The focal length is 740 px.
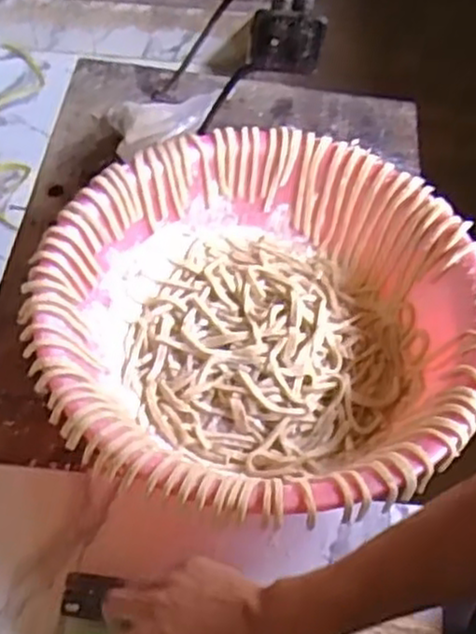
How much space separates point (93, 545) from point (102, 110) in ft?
1.902

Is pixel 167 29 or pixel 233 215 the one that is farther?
pixel 167 29

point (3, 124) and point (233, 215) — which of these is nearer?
point (233, 215)

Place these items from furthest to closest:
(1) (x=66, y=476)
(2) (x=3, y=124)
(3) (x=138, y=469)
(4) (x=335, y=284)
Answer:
(2) (x=3, y=124) → (4) (x=335, y=284) → (1) (x=66, y=476) → (3) (x=138, y=469)

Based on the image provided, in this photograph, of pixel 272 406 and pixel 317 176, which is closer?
pixel 272 406

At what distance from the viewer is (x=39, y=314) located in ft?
2.115

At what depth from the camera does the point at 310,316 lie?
76.8 centimetres

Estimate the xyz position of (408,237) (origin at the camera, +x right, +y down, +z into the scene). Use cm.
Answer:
(17.9, -8.4, 77.5)

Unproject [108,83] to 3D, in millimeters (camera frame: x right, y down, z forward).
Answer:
(-174, -316, 1012)

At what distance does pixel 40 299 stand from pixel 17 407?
135mm

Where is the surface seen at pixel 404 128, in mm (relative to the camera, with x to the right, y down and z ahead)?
(229, -260, 1016)

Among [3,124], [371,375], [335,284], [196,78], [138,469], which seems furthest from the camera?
[3,124]

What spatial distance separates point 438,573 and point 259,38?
516 millimetres

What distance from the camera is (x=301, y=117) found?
1020mm

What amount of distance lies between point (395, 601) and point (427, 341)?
0.334m

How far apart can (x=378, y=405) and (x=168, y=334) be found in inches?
8.86

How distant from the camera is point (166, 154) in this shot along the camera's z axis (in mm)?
780

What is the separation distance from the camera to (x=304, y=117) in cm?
102.1

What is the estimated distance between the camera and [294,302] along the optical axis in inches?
30.72

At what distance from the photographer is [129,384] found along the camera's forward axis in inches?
28.74

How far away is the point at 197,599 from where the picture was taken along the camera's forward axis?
494mm

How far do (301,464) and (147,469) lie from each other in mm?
173

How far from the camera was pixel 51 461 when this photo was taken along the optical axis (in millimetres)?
694
